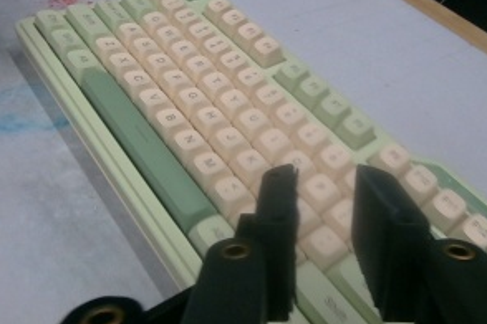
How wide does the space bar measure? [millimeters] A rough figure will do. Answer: 16 millimetres
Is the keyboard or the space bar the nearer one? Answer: The space bar
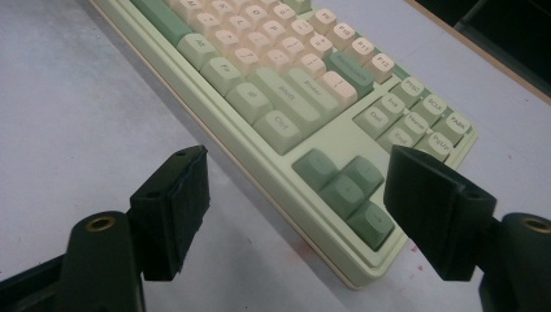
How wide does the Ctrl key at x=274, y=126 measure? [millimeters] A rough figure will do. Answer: 22 millimetres
